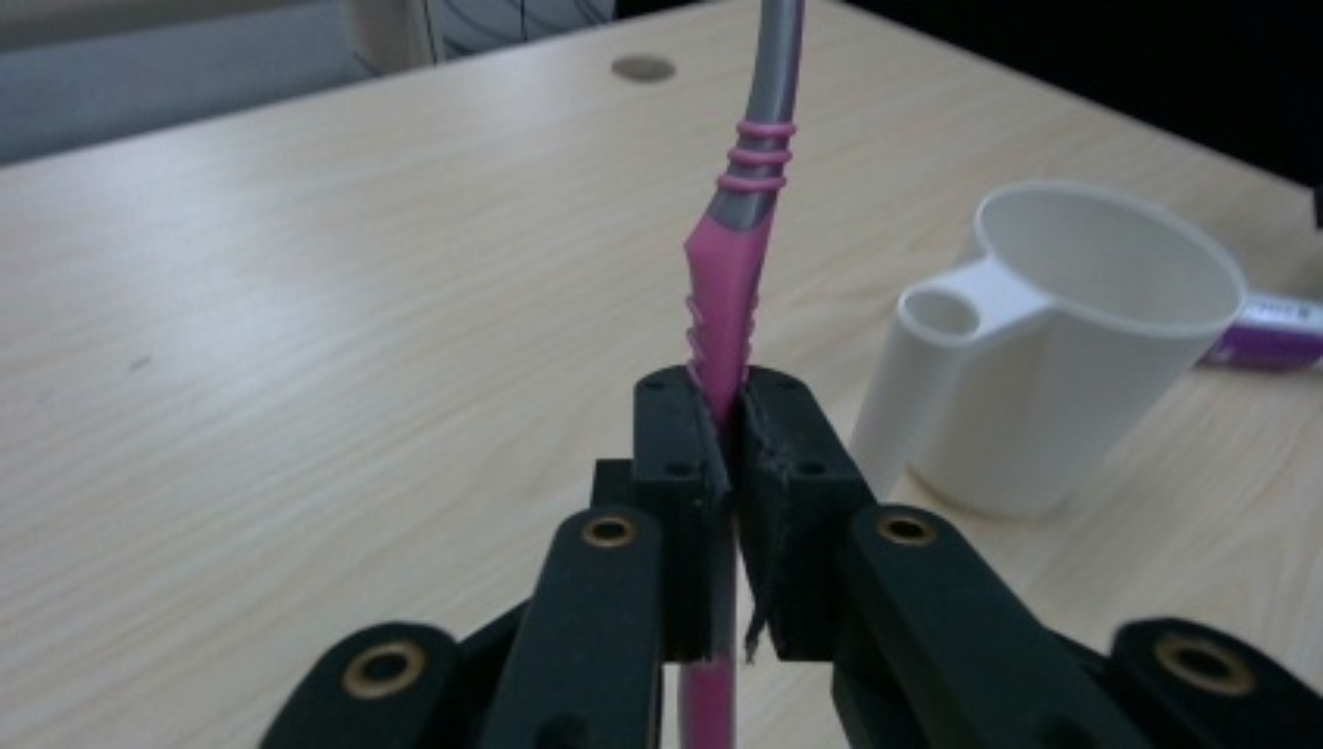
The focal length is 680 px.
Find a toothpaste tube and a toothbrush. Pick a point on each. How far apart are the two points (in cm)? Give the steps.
Toothpaste tube: pixel (1271, 338), depth ≈ 29.8 cm
Toothbrush: pixel (728, 241), depth ≈ 8.9 cm
Gap across the image ≈ 26.1 cm
Depth gap = 29.8 - 8.9 = 20.9 cm
Distance = √(gap across the image² + depth gap²) = √(26.1² + 20.9²) = 33.4 cm
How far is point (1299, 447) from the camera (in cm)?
28.5
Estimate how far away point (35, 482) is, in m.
0.23
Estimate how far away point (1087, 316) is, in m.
0.18
